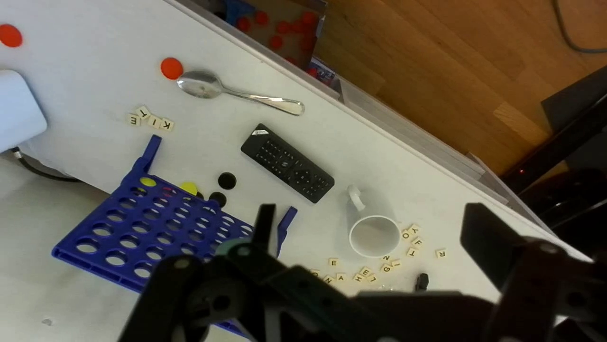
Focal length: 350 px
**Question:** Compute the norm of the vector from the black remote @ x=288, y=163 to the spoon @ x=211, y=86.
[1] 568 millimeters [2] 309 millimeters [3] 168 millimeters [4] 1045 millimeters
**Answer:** [3]

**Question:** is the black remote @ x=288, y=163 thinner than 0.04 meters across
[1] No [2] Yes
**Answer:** [1]

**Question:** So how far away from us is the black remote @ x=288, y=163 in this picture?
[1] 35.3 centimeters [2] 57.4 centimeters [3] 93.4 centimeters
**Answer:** [2]

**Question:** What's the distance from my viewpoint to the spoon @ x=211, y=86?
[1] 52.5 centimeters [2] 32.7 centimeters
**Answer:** [1]

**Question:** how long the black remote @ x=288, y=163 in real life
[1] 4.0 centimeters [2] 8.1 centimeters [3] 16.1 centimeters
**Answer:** [3]

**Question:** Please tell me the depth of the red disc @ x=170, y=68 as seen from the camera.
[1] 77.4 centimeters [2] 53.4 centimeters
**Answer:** [2]

